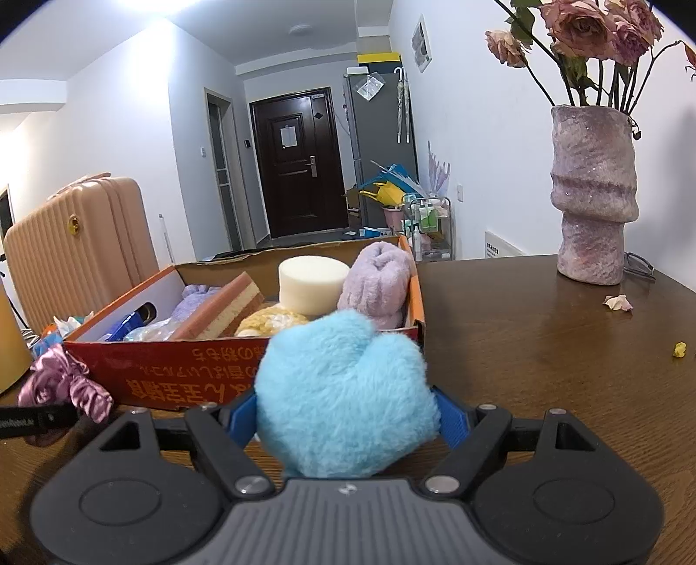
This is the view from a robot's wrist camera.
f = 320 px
- depth reading for the fluffy light-blue plush at (x=344, y=391): 11.8 cm.
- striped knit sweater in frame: False.
- the surface at (x=126, y=161) z distance from camera: 215.2 cm.
- cream foam round visible: True.
- the red cardboard box at (x=174, y=374) distance from lens: 21.2 cm.
